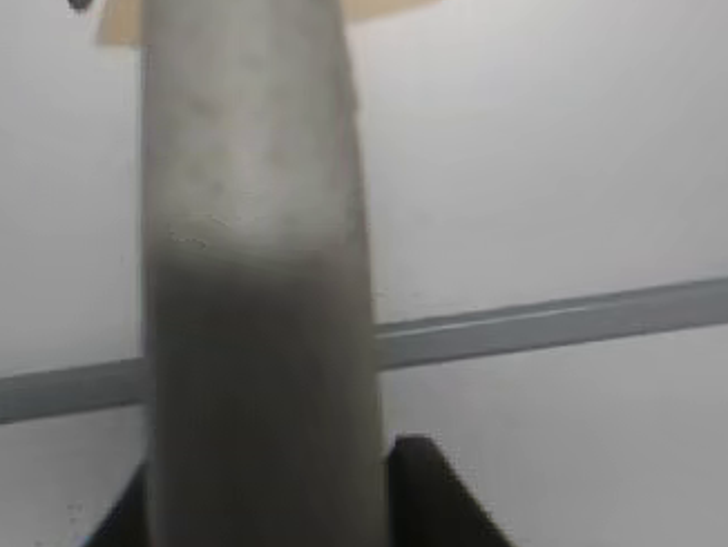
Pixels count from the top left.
Input: Find the distance between pixel 244,358 and the camera.
Output: I'd say 0.075 m.
Input: Estimate the distance that separates pixel 10,170 and pixel 487,188.
Output: They're about 0.084 m apart.
Input: Nearer to camera: pixel 382,269, or pixel 195,494?
Output: Pretty sure it's pixel 195,494.
Input: Give me the direct distance from pixel 369,106 to pixel 382,269.
Output: That's roughly 0.029 m.
Input: What's the range from the camera to pixel 501,344?
Output: Approximately 0.201 m.
Input: depth from camera for pixel 10,170
Output: I'd estimate 0.191 m.
